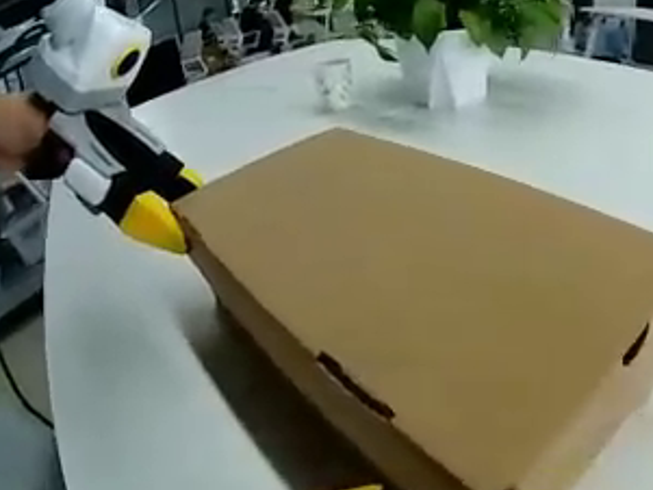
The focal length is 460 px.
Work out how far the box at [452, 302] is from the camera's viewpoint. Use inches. 6.3
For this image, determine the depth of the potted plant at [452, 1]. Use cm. 56.1
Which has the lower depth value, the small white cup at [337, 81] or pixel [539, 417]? pixel [539, 417]
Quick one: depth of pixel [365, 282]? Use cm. 18.3
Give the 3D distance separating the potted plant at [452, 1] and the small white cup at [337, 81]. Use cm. 25.4
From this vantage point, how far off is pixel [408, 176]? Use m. 0.250
